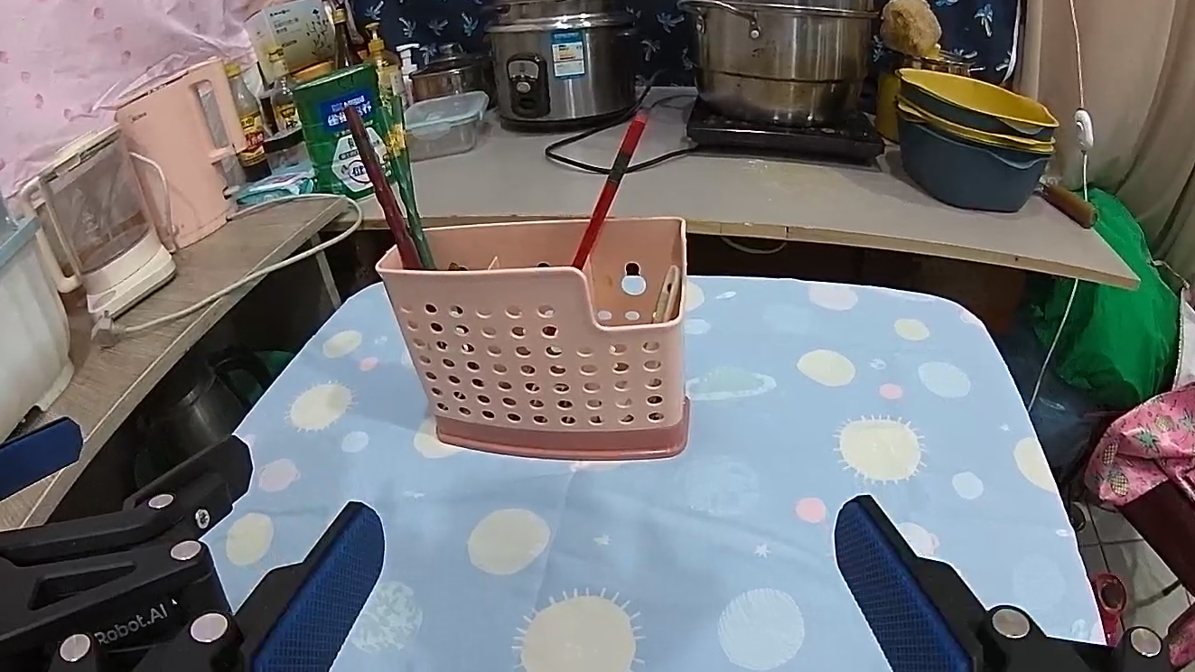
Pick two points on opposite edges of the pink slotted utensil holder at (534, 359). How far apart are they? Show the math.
True span ≈ 16.0 cm
Opposite edges: (530, 222), (534, 456)
Apparent span = sqrt((534 - 530)^2 + (456 - 222)^2) = 234 px
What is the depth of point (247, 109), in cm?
85.1
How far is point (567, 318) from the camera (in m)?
0.314
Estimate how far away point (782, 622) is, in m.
0.268
